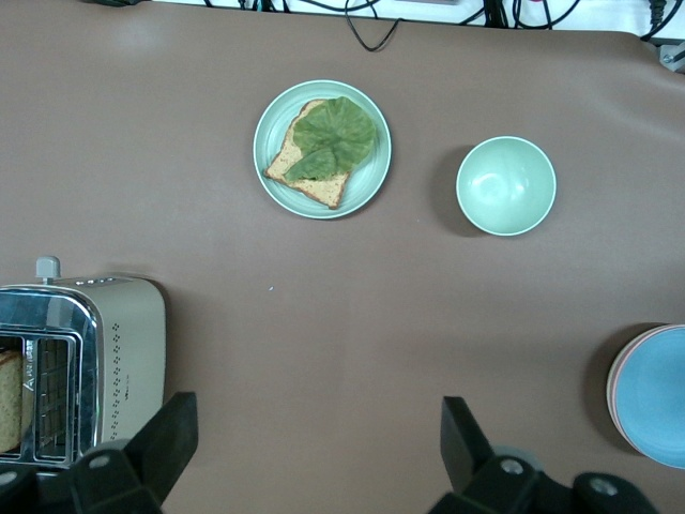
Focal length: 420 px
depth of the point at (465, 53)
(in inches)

approx. 24.0 inches

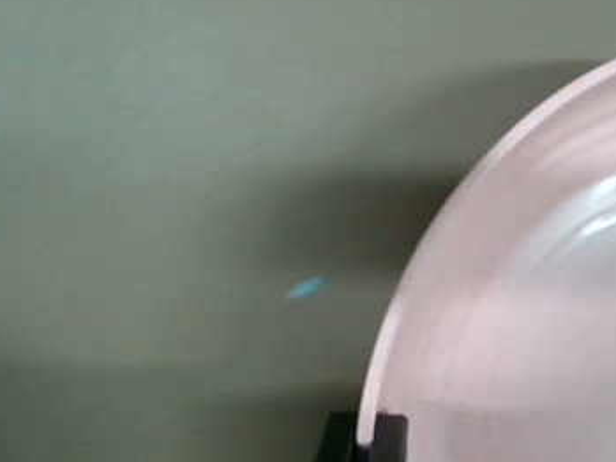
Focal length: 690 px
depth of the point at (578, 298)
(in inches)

approx. 6.5 inches

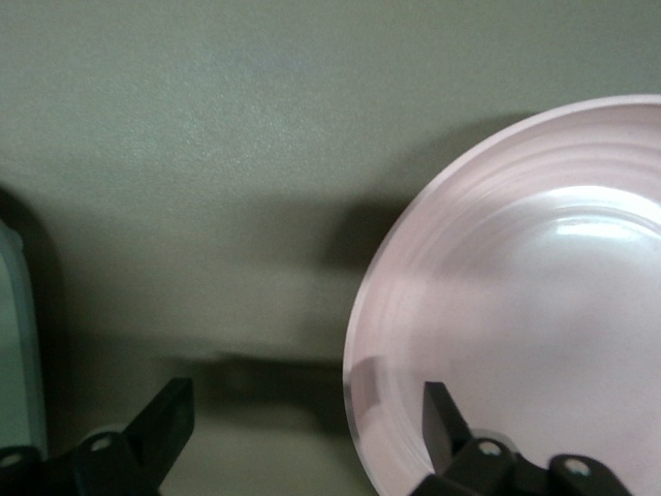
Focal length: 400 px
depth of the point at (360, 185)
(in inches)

approx. 6.4 inches

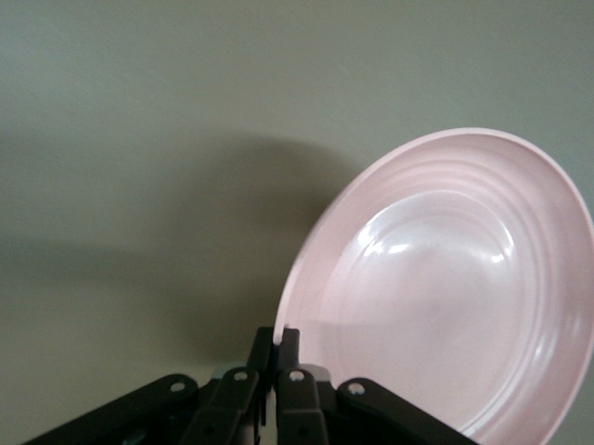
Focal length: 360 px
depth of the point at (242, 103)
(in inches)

approx. 10.8 inches

